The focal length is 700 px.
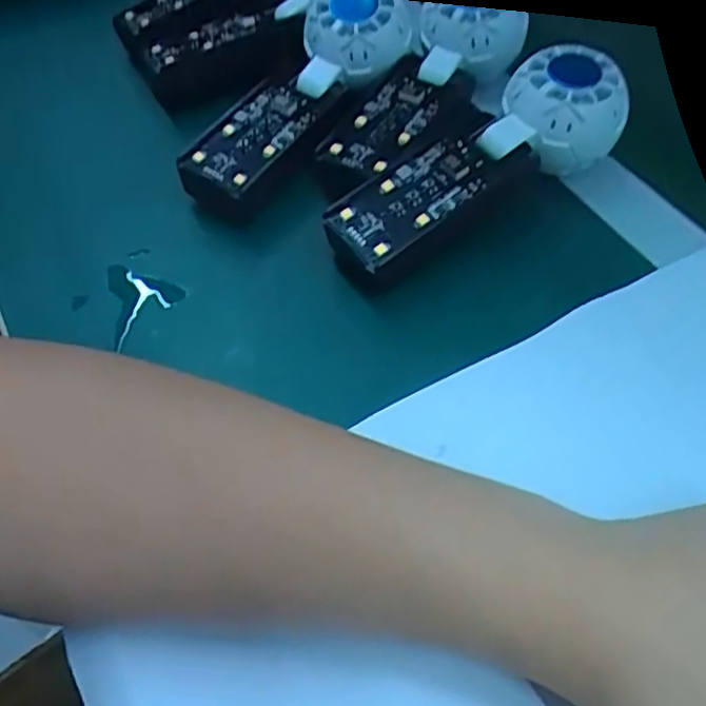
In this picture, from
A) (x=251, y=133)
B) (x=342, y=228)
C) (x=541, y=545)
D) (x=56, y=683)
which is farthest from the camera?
(x=56, y=683)

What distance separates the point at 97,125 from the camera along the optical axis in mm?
340

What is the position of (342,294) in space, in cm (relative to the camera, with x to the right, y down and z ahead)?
(-0.5, -2.9, 34.5)

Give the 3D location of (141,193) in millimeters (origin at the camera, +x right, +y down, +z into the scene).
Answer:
(-138, -105, 461)

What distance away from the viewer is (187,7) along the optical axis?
0.469 m

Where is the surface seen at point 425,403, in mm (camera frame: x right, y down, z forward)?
(32, 22, 312)

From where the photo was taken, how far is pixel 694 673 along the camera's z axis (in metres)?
0.185

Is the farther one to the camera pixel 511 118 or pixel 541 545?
pixel 511 118

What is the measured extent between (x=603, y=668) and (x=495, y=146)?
24.8 centimetres

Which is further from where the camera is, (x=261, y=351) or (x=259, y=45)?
(x=259, y=45)

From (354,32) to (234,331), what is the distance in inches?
7.60

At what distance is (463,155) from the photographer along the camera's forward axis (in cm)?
34.9

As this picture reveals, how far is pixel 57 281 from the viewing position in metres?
0.565

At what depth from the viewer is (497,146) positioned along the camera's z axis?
353mm

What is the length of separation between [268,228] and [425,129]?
103 mm

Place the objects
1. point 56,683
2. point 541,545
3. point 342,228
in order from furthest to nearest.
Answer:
point 56,683 > point 342,228 > point 541,545

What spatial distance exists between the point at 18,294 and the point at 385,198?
1.284 ft

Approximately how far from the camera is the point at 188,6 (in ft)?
1.551

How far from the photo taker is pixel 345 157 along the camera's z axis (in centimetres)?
37.3

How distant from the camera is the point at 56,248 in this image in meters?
0.509

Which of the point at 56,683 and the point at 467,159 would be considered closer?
the point at 467,159

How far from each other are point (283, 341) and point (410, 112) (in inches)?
5.93

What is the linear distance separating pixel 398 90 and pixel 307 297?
0.144 metres
